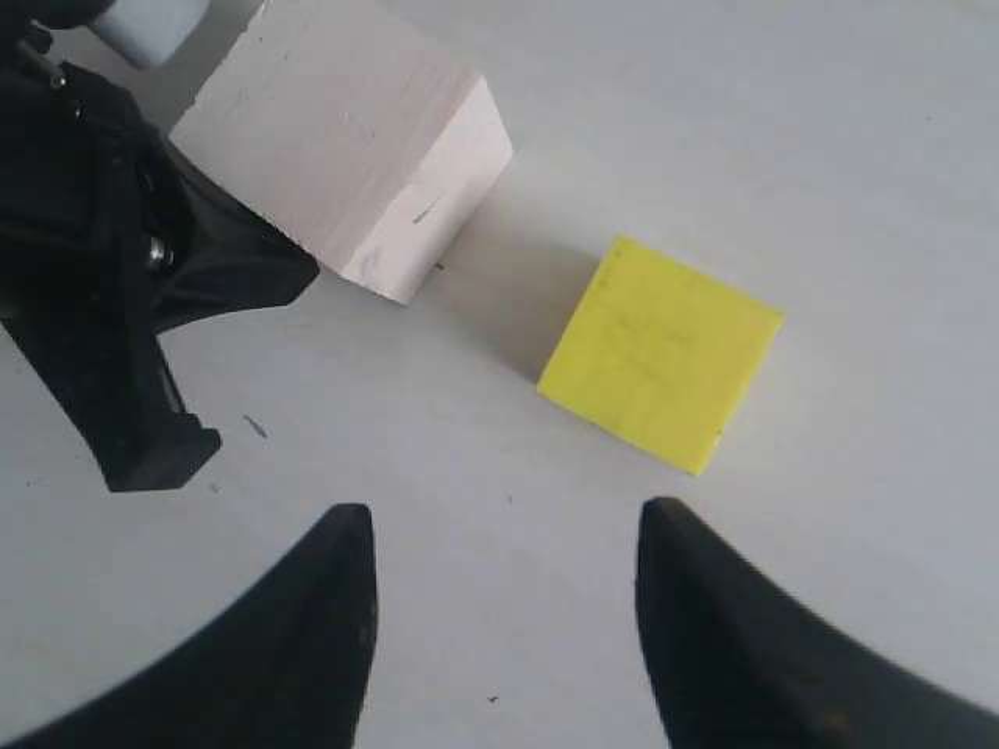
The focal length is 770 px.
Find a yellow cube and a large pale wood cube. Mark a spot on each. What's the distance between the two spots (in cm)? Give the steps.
Yellow cube: pixel (661, 350), depth ≈ 25.2 cm
Large pale wood cube: pixel (341, 124), depth ≈ 25.4 cm
Difference in the image plane ≈ 12.9 cm
Depth difference = 25.4 - 25.2 = 0.2 cm
Total distance = √(difference in the image plane² + depth difference²) = √(12.9² + 0.2²) = 12.9 cm
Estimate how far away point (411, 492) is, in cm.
32.5
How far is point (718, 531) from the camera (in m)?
0.302
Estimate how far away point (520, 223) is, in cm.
32.4
